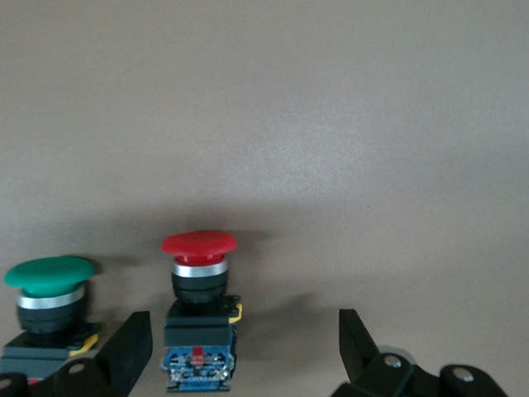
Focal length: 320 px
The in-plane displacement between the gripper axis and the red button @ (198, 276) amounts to 24 mm to the left and 19 mm up.
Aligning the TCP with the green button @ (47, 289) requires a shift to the left.
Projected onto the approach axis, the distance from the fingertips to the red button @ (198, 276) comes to 5 mm.
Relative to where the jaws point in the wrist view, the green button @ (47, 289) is 14 mm up.
